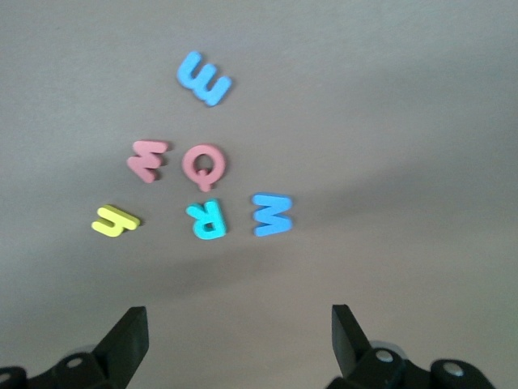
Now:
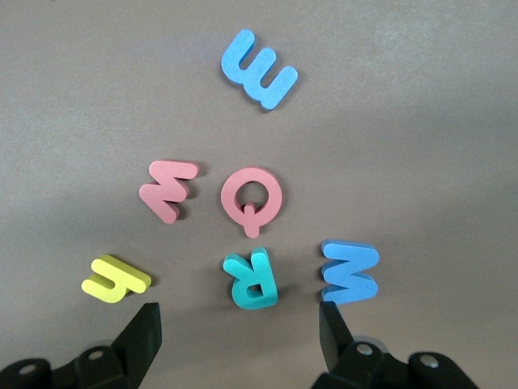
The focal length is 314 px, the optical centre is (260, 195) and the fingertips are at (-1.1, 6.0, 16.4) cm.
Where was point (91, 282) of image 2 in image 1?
[98, 223]
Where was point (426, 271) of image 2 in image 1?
[325, 213]
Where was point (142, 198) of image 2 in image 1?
[129, 166]
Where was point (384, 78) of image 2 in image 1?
[290, 83]
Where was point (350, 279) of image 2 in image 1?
[273, 219]
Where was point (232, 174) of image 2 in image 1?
[190, 149]
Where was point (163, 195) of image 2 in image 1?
[143, 164]
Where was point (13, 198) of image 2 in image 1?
[39, 167]
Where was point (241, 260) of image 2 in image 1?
[199, 206]
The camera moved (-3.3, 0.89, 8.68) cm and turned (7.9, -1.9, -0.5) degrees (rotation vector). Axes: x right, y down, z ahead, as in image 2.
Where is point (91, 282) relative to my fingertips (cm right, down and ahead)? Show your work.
Match in image 1: (98, 223)
Lens distortion: small, but the shift is too small to rely on once the turn is undone
Depth by eye: about 17.8 cm
Right of the camera = (x - centre x) * depth / focal length = (91 - 260) * 17.8 / 314 = -9.6 cm
Down from the camera = (y - centre y) * depth / focal length = (282 - 195) * 17.8 / 314 = 4.9 cm
From the fingertips = (right, down, depth) - fingertips = (-9.6, 4.9, 17.8) - (-1.1, 6.0, 16.4) = (-8.5, -1.1, 1.4) cm
Between the fingers? no
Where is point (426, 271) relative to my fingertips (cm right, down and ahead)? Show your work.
Match in image 1: (325, 213)
Lens distortion: small
With the camera's turn undone = (325, 213) rotated by (-7.9, 1.9, 0.5) degrees = (337, 258)
Shift in x = 337 - 426 = -89 px
Pixels from centre = 337 - 260 = 77 px
Depth = (focal length * move right - pixels from centre * move ahead) / shift = (314 * (-3.3) - 77 * 8.68) / (-89) = (-1036.2 - 668.36) / (-89) = -1704.56 / (-89) = 19.2 cm
Right of the camera = (x - centre x) * depth / focal length = (426 - 260) * 19.2 / 314 = 10.2 cm
Down from the camera = (y - centre y) * depth / focal length = (271 - 195) * 19.2 / 314 = 4.6 cm
From the fingertips = (right, down, depth) - fingertips = (10.2, 4.6, 19.2) - (-1.1, 6.0, 16.4) = (11.3, -1.4, 2.8) cm
Between the fingers? no
